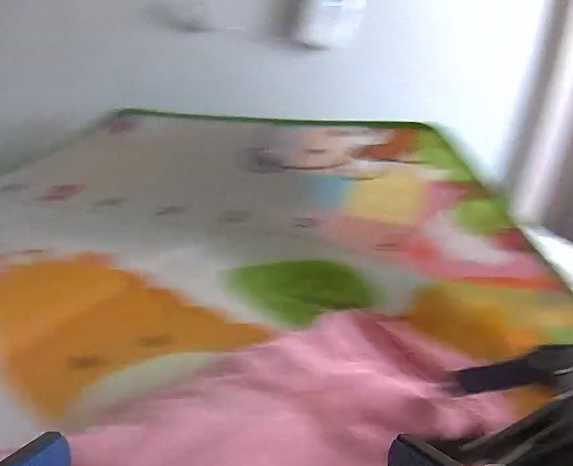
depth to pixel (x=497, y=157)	164.5 cm
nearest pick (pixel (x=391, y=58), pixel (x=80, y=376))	pixel (x=80, y=376)
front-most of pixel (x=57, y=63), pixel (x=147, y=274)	pixel (x=147, y=274)
